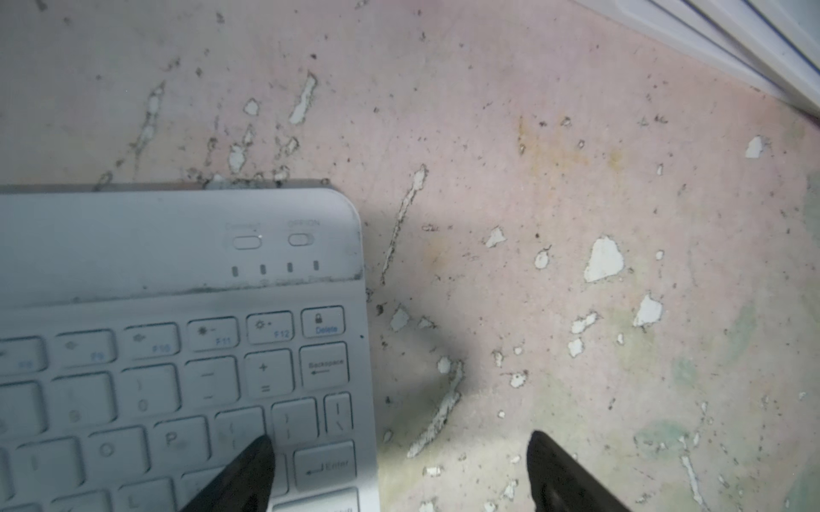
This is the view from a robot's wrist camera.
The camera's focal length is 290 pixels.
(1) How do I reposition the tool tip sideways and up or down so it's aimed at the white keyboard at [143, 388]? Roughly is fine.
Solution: Adjust 0.08 metres left and 0.02 metres up.
